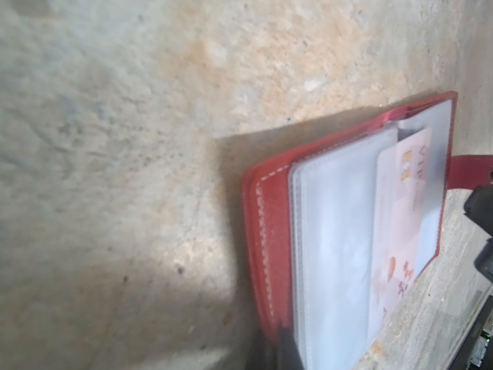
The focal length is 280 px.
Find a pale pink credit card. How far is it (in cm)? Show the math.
Location: (400, 227)
Endpoints: (386, 320), (405, 137)
Size in the image = sqrt((405 - 386)**2 + (320 - 137)**2) = 184 px
Physical size ~ 8.7 cm
Depth = focal length * physical size / size in the image = 280 * 8.7 / 184 = 13.2 cm
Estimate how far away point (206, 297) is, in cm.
7.5
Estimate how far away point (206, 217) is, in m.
0.07
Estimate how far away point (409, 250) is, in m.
0.15
